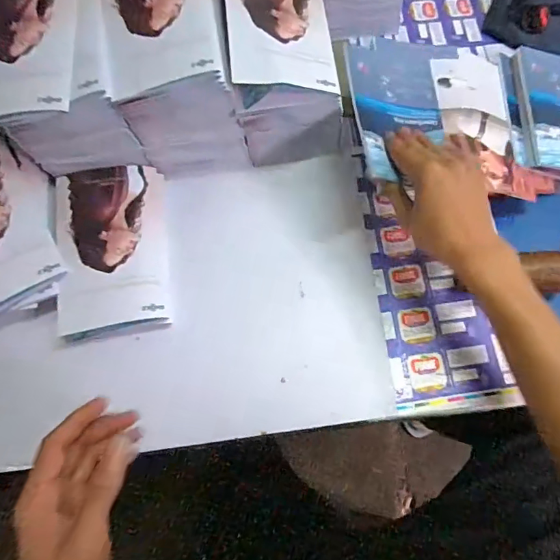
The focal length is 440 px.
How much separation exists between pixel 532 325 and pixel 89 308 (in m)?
0.406

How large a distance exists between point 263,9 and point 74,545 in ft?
1.553

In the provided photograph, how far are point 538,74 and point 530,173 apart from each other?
140mm

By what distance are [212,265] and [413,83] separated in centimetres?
29.6

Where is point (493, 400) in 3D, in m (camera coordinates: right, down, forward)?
(0.207, 0.116, 0.400)

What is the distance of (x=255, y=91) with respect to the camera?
1.420ft

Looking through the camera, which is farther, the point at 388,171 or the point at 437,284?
the point at 437,284

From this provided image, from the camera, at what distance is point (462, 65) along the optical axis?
0.488m

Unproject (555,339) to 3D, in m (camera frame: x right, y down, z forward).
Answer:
(0.224, 0.048, 0.329)

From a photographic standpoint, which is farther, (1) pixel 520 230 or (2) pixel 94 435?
(1) pixel 520 230

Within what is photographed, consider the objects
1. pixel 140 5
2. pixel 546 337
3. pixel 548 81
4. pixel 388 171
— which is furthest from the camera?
pixel 548 81

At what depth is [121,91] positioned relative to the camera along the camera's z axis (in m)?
0.428

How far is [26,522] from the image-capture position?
1.017 ft

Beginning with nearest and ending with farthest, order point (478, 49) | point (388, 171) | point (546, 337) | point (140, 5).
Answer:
point (546, 337), point (388, 171), point (140, 5), point (478, 49)

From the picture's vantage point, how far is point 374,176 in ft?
1.297

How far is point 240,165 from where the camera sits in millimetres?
529

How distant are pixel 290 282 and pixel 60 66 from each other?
29.0cm

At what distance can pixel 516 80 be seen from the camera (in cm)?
50.9

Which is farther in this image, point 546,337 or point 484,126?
point 484,126

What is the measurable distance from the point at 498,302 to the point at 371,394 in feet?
0.504

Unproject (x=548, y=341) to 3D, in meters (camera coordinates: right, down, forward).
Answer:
(0.218, 0.050, 0.329)

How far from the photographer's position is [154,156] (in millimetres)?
502

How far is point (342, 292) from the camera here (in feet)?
1.521
